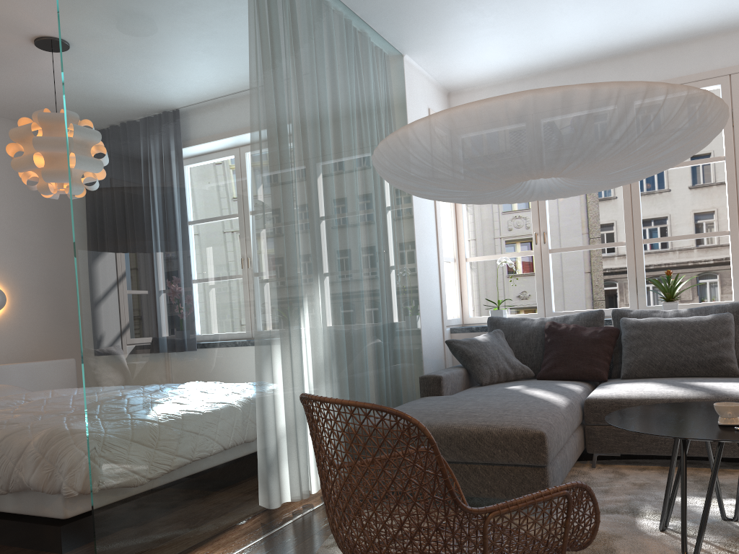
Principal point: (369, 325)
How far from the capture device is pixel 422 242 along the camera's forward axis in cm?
469

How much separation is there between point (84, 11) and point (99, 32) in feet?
0.23

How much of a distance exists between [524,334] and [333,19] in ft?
7.86

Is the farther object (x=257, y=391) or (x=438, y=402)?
(x=438, y=402)

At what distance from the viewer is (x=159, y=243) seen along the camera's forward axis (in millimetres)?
2322

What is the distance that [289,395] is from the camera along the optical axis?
303 centimetres

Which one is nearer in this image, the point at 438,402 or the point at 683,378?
the point at 438,402

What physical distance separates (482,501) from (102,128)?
229 cm

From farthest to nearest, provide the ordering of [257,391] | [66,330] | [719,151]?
[719,151], [66,330], [257,391]

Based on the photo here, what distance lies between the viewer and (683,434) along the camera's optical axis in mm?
2104

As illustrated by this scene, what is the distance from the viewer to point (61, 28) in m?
2.00

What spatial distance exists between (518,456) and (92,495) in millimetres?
1666

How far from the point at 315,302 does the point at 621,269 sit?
58.9 m

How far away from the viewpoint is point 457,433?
2844 mm

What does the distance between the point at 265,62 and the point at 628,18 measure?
263 centimetres

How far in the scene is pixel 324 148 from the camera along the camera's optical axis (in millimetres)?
3457

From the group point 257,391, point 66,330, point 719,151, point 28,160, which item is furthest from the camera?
point 719,151

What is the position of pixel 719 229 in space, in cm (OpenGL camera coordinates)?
(2863, 780, -5226)

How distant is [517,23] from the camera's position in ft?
13.7

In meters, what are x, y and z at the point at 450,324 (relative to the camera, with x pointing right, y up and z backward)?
(0.65, 0.00, -5.13)

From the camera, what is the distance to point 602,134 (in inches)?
87.0

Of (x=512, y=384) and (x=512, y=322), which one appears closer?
(x=512, y=384)

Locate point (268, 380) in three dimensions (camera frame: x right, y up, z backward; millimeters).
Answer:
(-455, -251, -2882)
